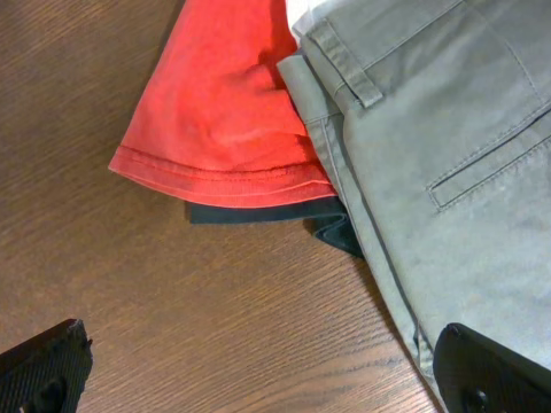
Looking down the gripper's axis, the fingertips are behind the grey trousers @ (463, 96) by 12.0 cm.
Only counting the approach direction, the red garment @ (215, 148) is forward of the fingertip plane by 14.0 cm.
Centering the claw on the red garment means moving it 2.8 cm left and 1.1 cm up.
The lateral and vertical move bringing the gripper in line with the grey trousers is 10.0 cm right and 4.4 cm up.
